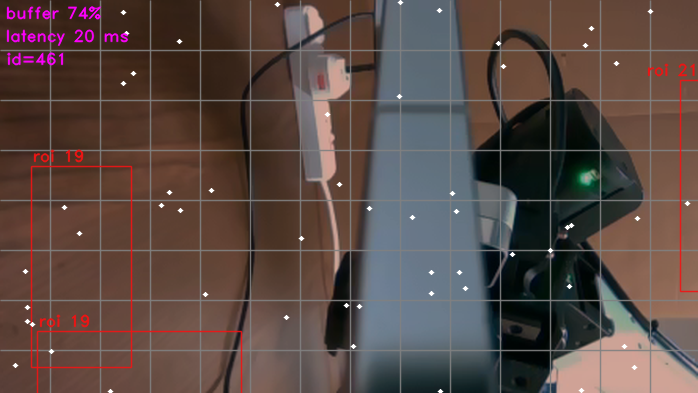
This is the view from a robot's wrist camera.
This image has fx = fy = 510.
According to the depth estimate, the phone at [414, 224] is 73 mm from the camera.
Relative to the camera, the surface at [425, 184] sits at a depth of 78 mm.
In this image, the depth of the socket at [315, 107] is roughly 615 mm.
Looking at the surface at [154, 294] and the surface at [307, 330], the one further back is the surface at [307, 330].
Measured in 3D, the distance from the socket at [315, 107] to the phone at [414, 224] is 555 mm.
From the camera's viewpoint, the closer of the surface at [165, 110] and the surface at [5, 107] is the surface at [5, 107].
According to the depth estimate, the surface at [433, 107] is 89 mm from the camera.
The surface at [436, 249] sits 70 mm from the camera.
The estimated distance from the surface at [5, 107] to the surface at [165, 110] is 125 mm.
